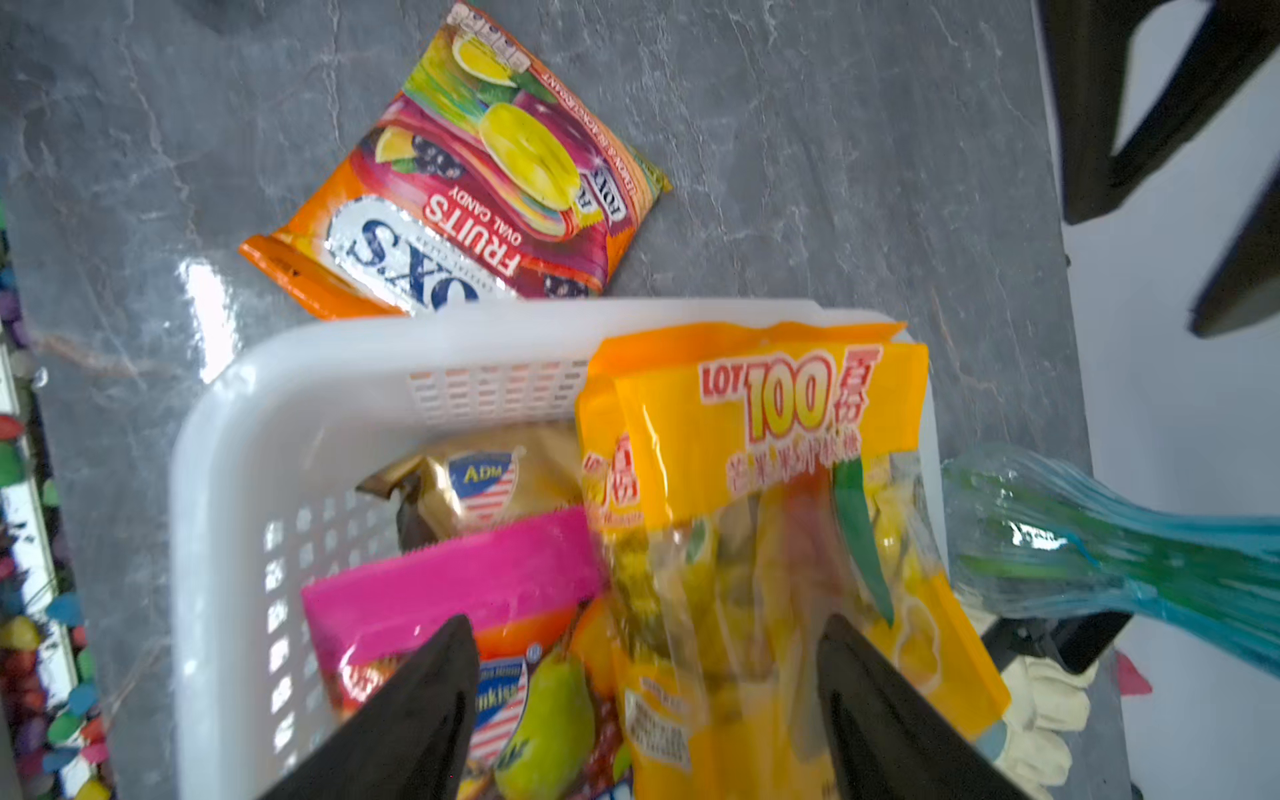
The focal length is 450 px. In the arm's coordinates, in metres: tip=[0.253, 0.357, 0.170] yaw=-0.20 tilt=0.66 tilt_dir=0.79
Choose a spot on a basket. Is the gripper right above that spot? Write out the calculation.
Basket: pixel (344, 393)
Where the gripper would land: (560, 550)
Error right in the image: about -0.069 m
Error up in the image: about 0.051 m
Image right, in the arm's axes = (cos(yaw), sin(yaw)) = (cos(-0.20), sin(-0.20)) = (0.980, -0.199)
Image up, in the arm's axes = (-sin(yaw), cos(yaw)) = (0.199, 0.980)
Move = error right * image right + error up * image up = -0.069 * (0.980, -0.199) + 0.051 * (0.199, 0.980) = (-0.057, 0.064) m
Target = tip + move = (0.253, 0.357) + (-0.057, 0.064) = (0.196, 0.421) m
Distance to move = sqrt((-0.057)^2 + 0.064^2) = 0.086 m
Lined up (within 0.02 m)? 0.086 >= 0.02, so no
